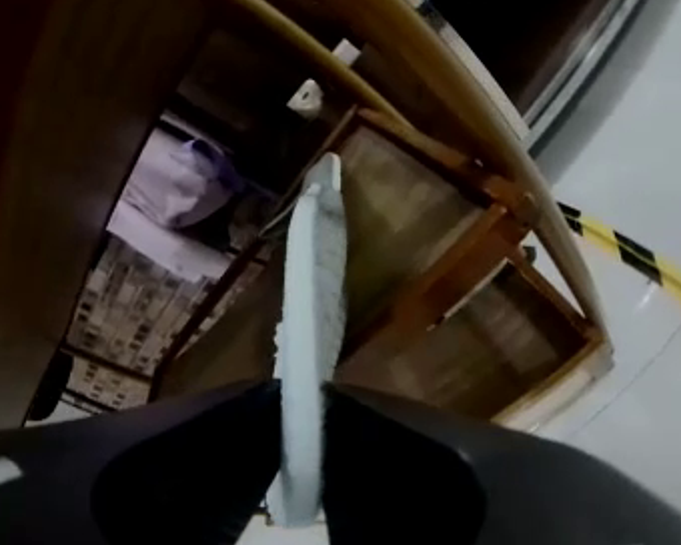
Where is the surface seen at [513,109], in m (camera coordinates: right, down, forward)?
(0.298, -0.262, 0.432)

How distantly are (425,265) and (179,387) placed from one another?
1.606 feet

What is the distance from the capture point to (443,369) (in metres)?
0.592

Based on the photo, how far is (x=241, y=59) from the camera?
0.337 m

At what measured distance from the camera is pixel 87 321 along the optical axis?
0.936 m

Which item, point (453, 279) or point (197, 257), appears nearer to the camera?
point (453, 279)

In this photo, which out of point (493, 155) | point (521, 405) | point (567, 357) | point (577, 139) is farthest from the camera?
point (577, 139)

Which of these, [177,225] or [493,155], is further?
[177,225]

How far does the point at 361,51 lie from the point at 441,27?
0.119m

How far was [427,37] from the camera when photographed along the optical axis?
9.4 cm

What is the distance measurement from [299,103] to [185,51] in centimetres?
17.1

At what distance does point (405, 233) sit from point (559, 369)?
26.3cm

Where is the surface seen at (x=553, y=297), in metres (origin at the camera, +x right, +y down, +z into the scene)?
(0.359, 0.050, 0.467)

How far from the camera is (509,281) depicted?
565 mm

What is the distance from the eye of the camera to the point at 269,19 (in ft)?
0.772

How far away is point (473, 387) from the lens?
529mm

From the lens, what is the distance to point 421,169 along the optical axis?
222 mm

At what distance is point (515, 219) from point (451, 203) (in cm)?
5.1

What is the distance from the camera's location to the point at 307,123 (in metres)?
0.399

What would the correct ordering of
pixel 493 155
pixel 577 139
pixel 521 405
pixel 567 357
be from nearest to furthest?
pixel 493 155 → pixel 521 405 → pixel 567 357 → pixel 577 139

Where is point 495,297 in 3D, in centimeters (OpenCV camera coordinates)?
(30.5, 5.4, 57.5)

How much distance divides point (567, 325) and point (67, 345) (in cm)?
88.7

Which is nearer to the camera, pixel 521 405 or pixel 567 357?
pixel 521 405
